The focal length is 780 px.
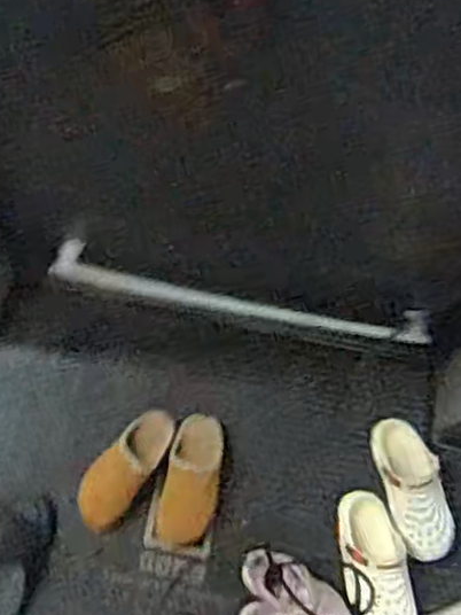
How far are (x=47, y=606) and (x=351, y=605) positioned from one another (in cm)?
54.5

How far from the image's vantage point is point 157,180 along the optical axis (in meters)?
1.518

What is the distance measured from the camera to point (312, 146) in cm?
147.9

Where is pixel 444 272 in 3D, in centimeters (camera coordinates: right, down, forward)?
(38.6, -6.5, 145.3)

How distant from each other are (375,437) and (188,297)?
45.6 cm

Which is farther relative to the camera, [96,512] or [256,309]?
[256,309]

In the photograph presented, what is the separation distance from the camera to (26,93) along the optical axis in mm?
1075

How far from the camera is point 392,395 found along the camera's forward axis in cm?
154.0

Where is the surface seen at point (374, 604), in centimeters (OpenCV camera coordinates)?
(24.9, 51.8, 140.4)

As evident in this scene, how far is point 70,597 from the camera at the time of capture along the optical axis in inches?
55.23

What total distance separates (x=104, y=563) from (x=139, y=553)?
0.066 m

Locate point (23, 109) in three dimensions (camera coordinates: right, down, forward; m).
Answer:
(-0.298, -0.285, 1.092)

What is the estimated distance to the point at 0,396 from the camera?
1505 millimetres

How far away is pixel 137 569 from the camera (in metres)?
1.430

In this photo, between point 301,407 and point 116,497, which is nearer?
point 116,497

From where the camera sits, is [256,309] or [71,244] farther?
[256,309]

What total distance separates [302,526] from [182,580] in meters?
0.259

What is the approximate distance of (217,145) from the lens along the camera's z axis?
4.878 ft

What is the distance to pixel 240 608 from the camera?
55.47 inches

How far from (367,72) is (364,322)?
46.8 cm
